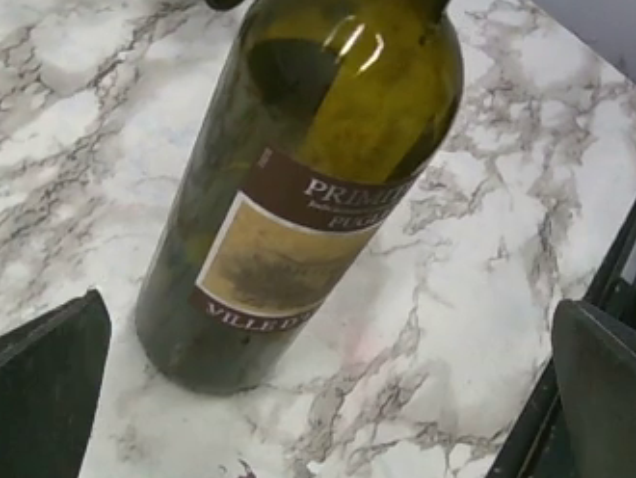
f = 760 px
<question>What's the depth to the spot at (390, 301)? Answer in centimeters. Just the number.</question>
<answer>43</answer>
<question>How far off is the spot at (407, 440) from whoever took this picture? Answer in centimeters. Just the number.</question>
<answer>38</answer>
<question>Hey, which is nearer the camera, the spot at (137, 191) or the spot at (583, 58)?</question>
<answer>spot at (137, 191)</answer>
